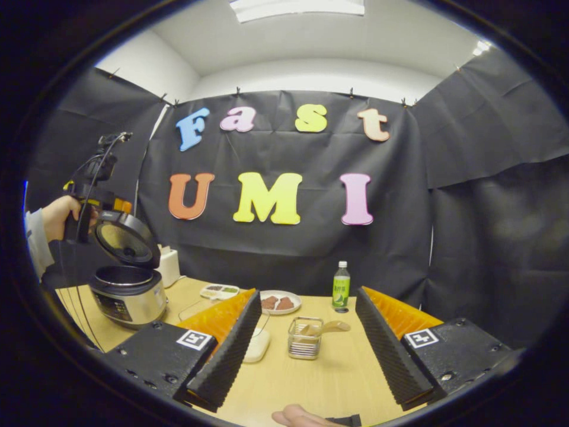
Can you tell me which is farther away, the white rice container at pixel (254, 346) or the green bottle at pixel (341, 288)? My answer is the green bottle.
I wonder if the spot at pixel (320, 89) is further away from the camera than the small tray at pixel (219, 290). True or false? true
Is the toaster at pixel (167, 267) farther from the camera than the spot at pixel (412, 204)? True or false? false
